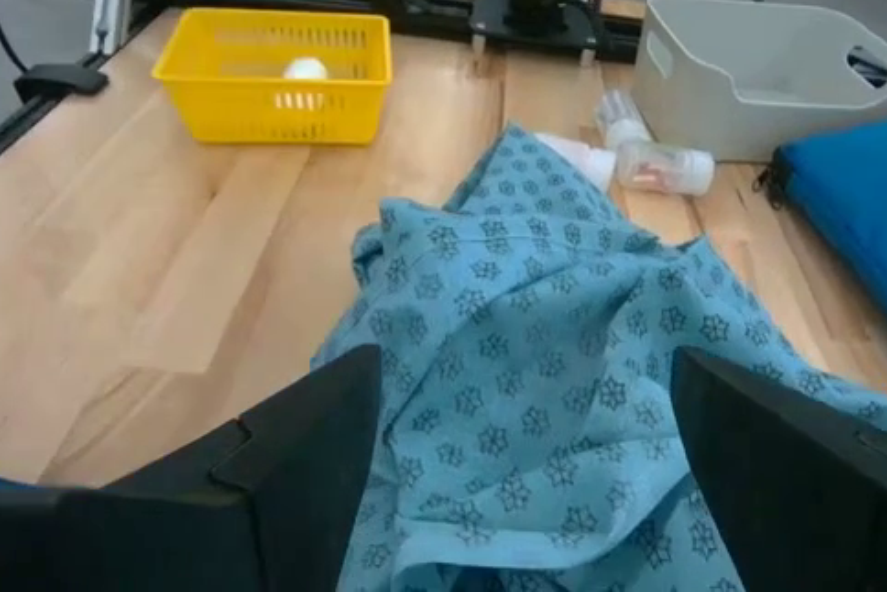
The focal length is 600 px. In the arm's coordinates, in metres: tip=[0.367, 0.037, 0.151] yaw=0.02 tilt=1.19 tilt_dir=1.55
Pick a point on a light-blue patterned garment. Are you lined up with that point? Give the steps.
Light-blue patterned garment: pixel (528, 306)
Spot straight below the gripper: (495, 525)
Offset right in the image ≈ 0.008 m
Offset up in the image ≈ 0.060 m
Image right, in the arm's axes = (cos(yaw), sin(yaw)) = (cos(0.02), sin(0.02)) = (1.000, 0.020)
Image up, in the arm's axes = (-sin(yaw), cos(yaw)) = (-0.020, 1.000)
Move = offset right × image right + offset up × image up = 0.008 × (1.000, 0.020) + 0.060 × (-0.020, 1.000) = (0.007, 0.060) m
Target = tip + move = (0.367, 0.037) + (0.007, 0.060) = (0.374, 0.097) m
Distance to move = √(0.007² + 0.060²) = 0.060 m
Lined up (within 0.02 m)? 0.060 ≥ 0.02, so no
